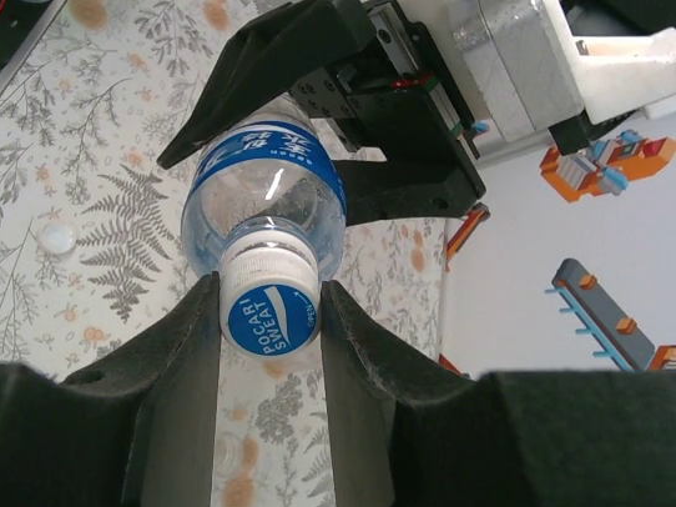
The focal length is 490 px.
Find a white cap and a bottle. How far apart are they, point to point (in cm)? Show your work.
White cap: at (270, 314), depth ≈ 13.6 cm
Bottle: at (265, 214), depth ≈ 16.3 cm
Offset in the image plane ≈ 2.9 cm
Depth offset = 16.3 - 13.6 = 2.7 cm
Straight-line distance = sqrt(offset in the image plane^2 + depth offset^2) = sqrt(2.9^2 + 2.7^2) = 4.0 cm
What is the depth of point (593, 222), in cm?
76.8
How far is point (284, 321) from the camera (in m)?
0.138
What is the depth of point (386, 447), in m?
0.062
